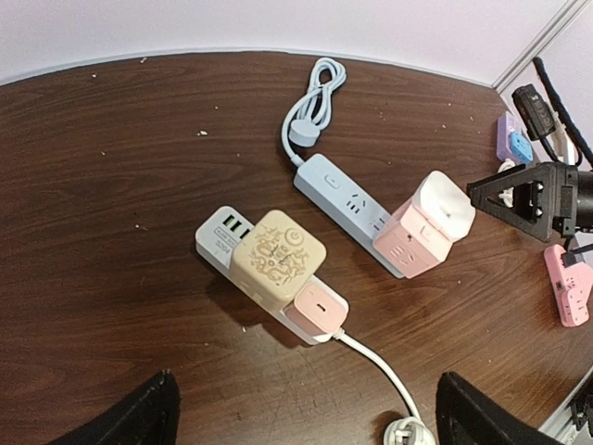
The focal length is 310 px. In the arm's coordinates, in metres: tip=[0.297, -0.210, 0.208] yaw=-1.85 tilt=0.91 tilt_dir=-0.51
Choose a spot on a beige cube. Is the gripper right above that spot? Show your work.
Beige cube: at (279, 260)
Where the gripper would land: (247, 377)
Offset right in the image ≈ 0.009 m
Offset up in the image ≈ 0.085 m
Image right, in the arm's axes = (cos(yaw), sin(yaw)) = (cos(-1.85), sin(-1.85)) = (-0.276, -0.961)
Image up, in the arm's axes = (-sin(yaw), cos(yaw)) = (0.961, -0.276)
Move = offset right × image right + offset up × image up = 0.009 × (-0.276, -0.961) + 0.085 × (0.961, -0.276) = (0.079, -0.032) m
New position = tip + move = (0.297, -0.210) + (0.079, -0.032) = (0.376, -0.242) m
Length of the move = √(0.079² + (-0.032)²) = 0.085 m
Lined up (within 0.02 m)? 0.085 ≥ 0.02, so no
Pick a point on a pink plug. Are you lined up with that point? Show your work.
Pink plug: at (315, 311)
Where the gripper would land: (247, 377)
Offset right in the image ≈ 0.043 m
Offset up in the image ≈ 0.054 m
Image right, in the arm's axes = (cos(yaw), sin(yaw)) = (cos(-1.85), sin(-1.85)) = (-0.276, -0.961)
Image up, in the arm's axes = (-sin(yaw), cos(yaw)) = (0.961, -0.276)
Move = offset right × image right + offset up × image up = 0.043 × (-0.276, -0.961) + 0.054 × (0.961, -0.276) = (0.040, -0.056) m
New position = tip + move = (0.297, -0.210) + (0.040, -0.056) = (0.337, -0.266) m
Length of the move = √(0.040² + (-0.056)²) = 0.069 m
Lined up (within 0.02 m)? 0.069 ≥ 0.02, so no
